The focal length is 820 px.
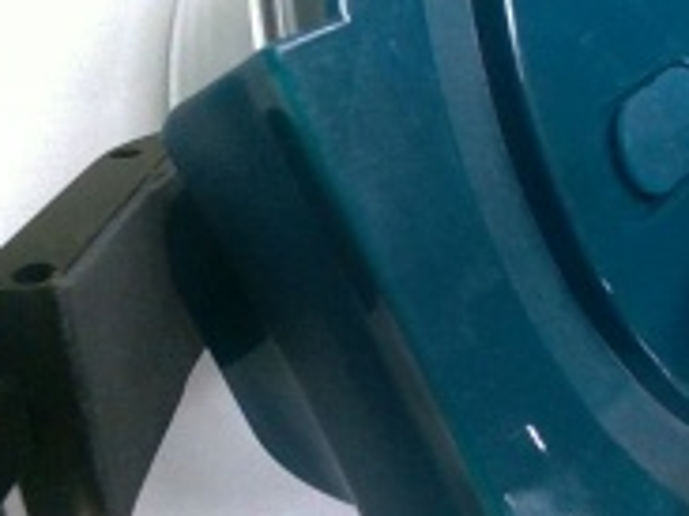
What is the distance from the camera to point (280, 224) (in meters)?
0.062

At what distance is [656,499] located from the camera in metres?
0.077

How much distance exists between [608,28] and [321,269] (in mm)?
45

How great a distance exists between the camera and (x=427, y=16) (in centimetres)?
6.4

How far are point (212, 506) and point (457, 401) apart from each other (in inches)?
2.92

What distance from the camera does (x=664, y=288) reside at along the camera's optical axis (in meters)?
0.082

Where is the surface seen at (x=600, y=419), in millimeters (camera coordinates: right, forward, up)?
(24, 74, -15)

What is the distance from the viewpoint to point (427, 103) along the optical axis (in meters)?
0.062

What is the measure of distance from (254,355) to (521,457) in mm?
28

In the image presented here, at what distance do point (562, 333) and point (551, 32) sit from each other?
3.0 centimetres

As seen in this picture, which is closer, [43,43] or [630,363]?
[630,363]

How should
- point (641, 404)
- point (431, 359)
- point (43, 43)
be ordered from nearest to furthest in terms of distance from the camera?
point (431, 359) < point (641, 404) < point (43, 43)

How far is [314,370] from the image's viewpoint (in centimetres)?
6.7

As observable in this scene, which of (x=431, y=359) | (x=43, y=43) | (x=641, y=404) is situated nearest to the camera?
(x=431, y=359)

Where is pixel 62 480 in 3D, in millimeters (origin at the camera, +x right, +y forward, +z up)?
(-21, 67, -17)

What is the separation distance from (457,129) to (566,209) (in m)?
0.014

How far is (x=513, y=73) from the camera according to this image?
68 mm

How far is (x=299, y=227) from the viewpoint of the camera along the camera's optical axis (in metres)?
0.061

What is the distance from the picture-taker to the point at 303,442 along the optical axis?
83 mm

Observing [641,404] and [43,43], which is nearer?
[641,404]

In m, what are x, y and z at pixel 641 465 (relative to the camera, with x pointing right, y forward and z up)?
(0.029, 0.077, -0.020)

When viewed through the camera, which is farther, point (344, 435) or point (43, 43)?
point (43, 43)
